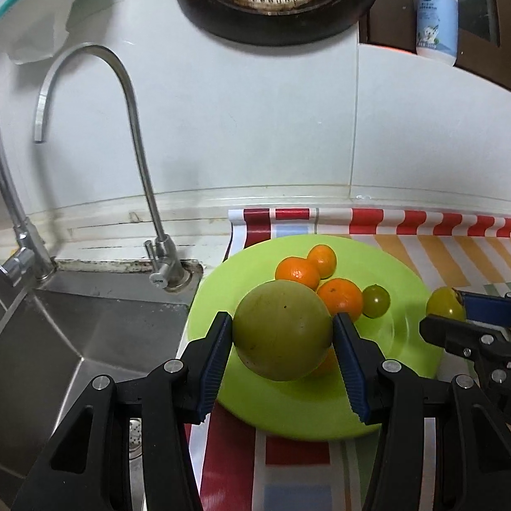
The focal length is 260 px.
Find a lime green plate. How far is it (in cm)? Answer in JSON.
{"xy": [309, 408], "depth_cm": 14.6}
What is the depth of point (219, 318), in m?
0.108
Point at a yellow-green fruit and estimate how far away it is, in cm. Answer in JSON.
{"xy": [281, 329], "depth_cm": 9.9}
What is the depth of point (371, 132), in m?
0.275
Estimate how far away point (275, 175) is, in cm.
31.3
